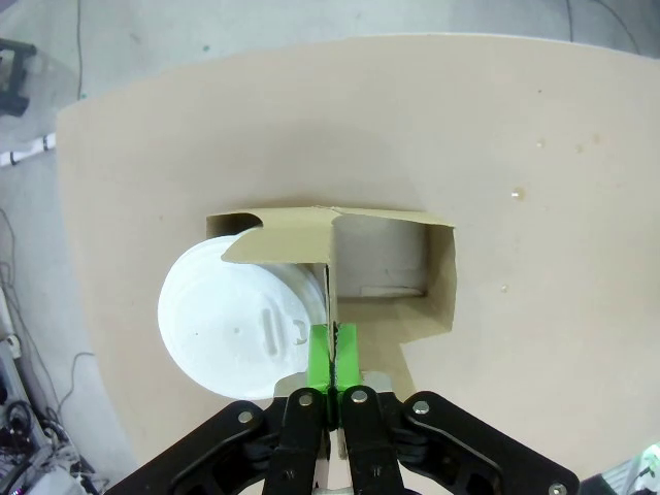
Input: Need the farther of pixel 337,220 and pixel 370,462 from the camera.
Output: Pixel 337,220
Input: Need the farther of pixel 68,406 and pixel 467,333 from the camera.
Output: Pixel 68,406
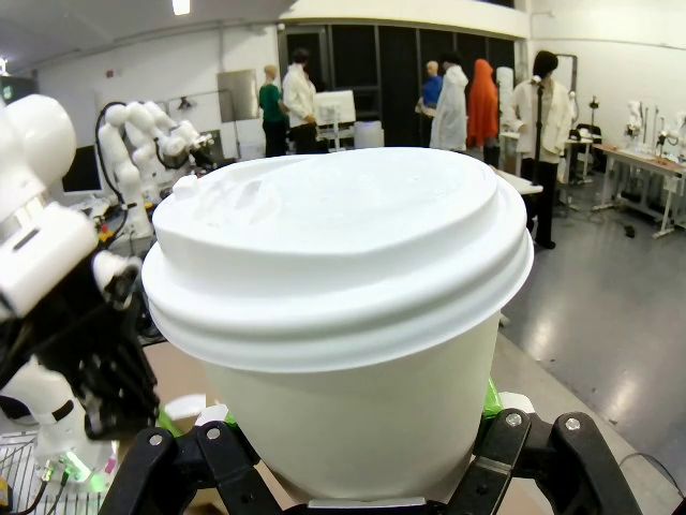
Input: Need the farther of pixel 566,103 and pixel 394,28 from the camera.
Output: Pixel 394,28
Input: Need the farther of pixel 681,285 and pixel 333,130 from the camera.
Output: Pixel 333,130
